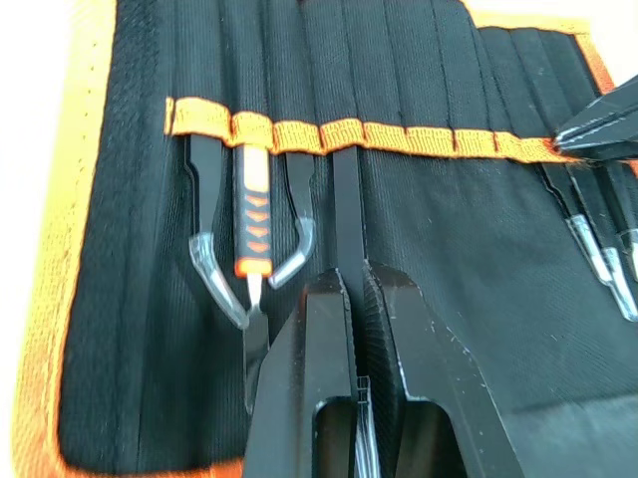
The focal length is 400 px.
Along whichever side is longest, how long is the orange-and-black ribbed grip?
0.036 metres
